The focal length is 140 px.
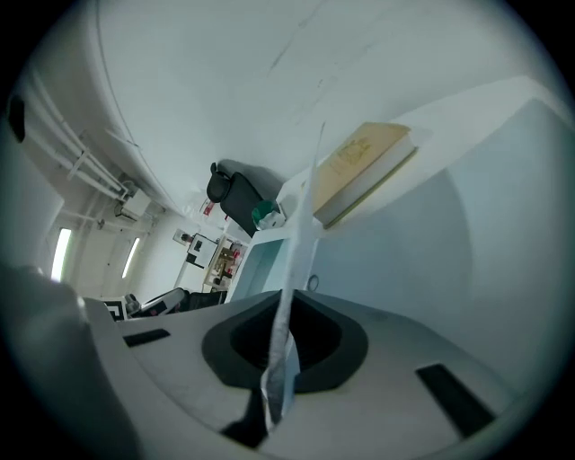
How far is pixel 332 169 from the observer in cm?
26.2

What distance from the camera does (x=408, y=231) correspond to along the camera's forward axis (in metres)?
0.14

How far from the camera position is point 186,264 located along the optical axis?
4.60 meters

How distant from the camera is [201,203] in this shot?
1.25m

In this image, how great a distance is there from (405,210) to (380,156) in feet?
0.28

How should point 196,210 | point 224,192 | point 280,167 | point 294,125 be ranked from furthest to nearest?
point 196,210 → point 224,192 → point 280,167 → point 294,125

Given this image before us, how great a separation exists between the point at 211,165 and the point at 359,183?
81.4cm

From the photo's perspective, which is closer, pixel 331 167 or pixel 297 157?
pixel 331 167

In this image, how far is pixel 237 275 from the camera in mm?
368

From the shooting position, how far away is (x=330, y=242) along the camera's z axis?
0.777ft

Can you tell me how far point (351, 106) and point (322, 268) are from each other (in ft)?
1.32

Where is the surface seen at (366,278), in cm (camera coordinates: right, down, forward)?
(9.8, 6.7, 15.3)

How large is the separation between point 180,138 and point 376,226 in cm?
106.5

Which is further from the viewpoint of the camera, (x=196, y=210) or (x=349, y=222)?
(x=196, y=210)

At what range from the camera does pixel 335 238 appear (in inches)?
9.10

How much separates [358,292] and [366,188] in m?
0.16

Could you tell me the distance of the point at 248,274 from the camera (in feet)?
1.19

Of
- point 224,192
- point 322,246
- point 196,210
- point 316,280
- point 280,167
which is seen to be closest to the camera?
point 316,280

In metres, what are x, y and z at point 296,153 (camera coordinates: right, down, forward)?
(0.029, -0.291, 0.502)

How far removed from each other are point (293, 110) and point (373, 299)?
0.50 meters

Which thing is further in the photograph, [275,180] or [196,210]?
[196,210]

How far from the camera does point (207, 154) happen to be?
2.289 ft

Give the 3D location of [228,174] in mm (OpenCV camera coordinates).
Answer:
(-397, -341, 826)
